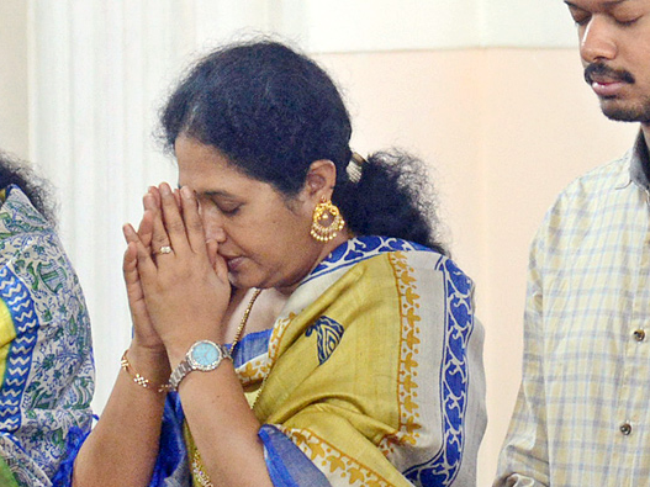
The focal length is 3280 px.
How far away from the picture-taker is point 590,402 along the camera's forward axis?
15.1 feet

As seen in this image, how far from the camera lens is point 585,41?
15.0 feet

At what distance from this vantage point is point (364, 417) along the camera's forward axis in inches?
177

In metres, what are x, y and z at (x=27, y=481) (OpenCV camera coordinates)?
(-0.46, 0.37, 5.14)

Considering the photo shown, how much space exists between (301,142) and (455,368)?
16.4 inches

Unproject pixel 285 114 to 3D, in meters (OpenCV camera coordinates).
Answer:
(-0.06, -0.19, 4.79)

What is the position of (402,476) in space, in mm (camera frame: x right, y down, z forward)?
(106, 319, 4488)

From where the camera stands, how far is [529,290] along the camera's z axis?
4921 millimetres

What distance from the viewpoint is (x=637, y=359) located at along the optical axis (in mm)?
4540

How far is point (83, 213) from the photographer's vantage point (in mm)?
8159

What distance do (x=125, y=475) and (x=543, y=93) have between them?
3.81 m

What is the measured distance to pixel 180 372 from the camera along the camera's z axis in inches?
178

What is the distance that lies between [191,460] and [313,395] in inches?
12.0

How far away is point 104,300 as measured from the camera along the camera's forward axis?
8141 mm

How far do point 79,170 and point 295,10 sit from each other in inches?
26.8

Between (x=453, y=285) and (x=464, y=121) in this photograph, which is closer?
(x=453, y=285)

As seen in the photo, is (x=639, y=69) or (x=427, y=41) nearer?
(x=639, y=69)

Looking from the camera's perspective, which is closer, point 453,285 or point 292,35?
point 453,285

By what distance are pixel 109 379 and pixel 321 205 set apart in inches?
136

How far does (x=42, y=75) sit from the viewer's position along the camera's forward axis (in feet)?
27.0

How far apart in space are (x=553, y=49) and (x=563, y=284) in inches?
140
